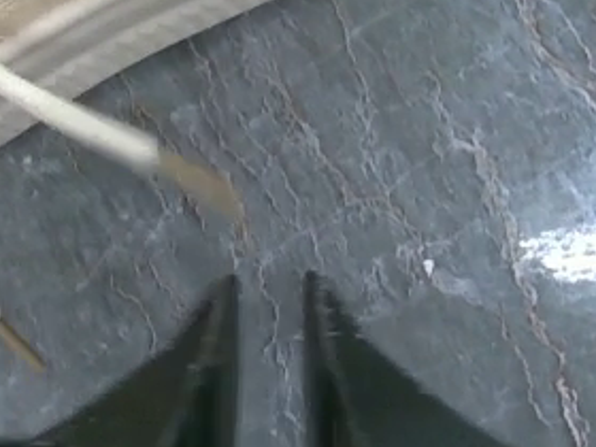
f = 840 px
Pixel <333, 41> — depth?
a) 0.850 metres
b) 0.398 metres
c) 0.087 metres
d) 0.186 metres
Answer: d) 0.186 metres
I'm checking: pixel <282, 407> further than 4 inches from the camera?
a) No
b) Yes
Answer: b) Yes
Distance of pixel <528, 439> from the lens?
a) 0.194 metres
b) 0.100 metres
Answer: a) 0.194 metres
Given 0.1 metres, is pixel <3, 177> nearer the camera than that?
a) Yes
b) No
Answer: b) No
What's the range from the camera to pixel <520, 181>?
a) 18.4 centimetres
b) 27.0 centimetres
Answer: a) 18.4 centimetres
